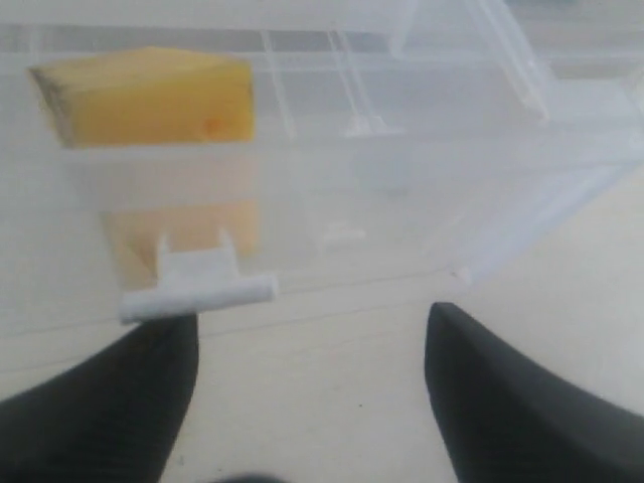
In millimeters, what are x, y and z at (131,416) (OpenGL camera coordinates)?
(-31, -32, -81)

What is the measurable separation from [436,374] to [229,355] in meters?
0.167

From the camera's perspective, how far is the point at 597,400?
0.073 m

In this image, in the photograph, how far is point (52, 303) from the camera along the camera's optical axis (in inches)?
10.02

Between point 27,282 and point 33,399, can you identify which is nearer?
point 33,399

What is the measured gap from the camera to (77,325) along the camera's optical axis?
0.833ft

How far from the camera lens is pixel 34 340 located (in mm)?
246

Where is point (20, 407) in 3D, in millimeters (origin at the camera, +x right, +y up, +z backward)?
(-39, -24, -65)

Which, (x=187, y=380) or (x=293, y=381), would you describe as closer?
(x=187, y=380)

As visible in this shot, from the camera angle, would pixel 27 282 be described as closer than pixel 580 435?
No

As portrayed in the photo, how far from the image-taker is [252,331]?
266 mm

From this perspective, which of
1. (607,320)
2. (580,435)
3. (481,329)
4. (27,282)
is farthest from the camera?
(607,320)

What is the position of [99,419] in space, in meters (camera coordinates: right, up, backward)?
(-0.030, -0.027, -0.067)

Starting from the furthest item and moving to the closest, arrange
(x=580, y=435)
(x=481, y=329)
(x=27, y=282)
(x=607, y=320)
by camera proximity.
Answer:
(x=607, y=320), (x=27, y=282), (x=481, y=329), (x=580, y=435)

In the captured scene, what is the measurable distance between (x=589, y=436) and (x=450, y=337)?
4.0 centimetres

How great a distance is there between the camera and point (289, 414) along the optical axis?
0.242 metres

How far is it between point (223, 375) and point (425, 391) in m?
0.104

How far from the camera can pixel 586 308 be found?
31.0 centimetres

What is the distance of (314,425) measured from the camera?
0.240 m

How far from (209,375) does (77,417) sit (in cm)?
19.4

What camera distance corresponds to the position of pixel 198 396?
241mm

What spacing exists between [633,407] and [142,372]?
0.944ft

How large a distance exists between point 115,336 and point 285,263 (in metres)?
0.096
